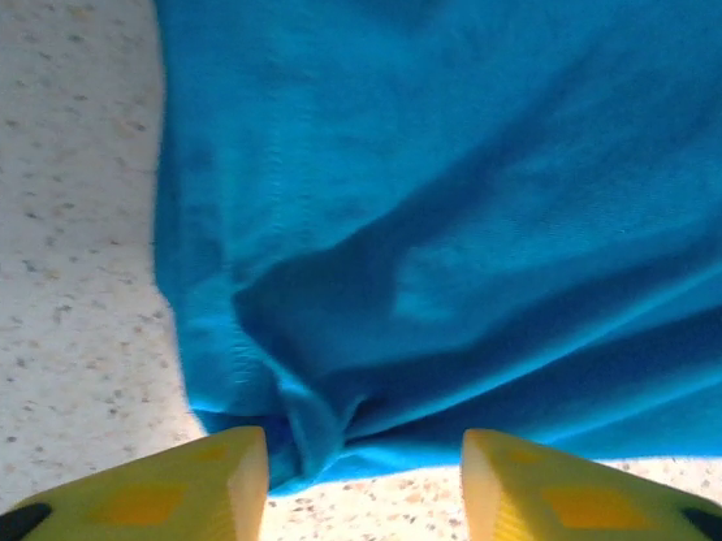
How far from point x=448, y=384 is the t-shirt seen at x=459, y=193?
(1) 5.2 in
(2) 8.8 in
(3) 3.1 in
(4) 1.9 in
(4)
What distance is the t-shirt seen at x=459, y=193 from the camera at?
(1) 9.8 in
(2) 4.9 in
(2)
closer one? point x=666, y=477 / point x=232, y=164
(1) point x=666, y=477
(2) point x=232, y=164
(2)
